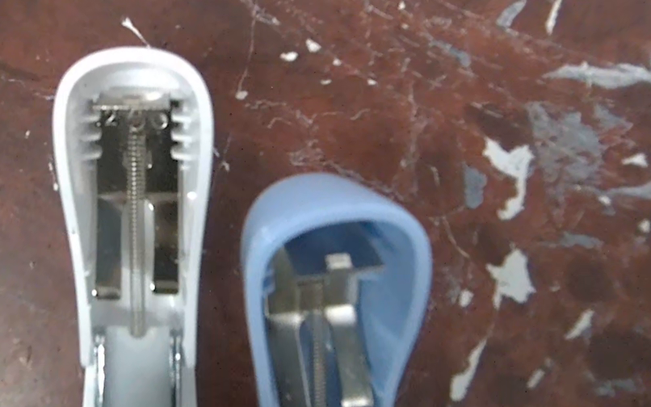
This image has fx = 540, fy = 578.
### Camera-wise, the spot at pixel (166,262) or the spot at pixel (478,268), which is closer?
The spot at pixel (166,262), by the look of it.

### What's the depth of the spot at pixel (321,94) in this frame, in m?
Its depth is about 0.136 m.

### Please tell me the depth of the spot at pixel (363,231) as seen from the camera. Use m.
0.089 m or so.

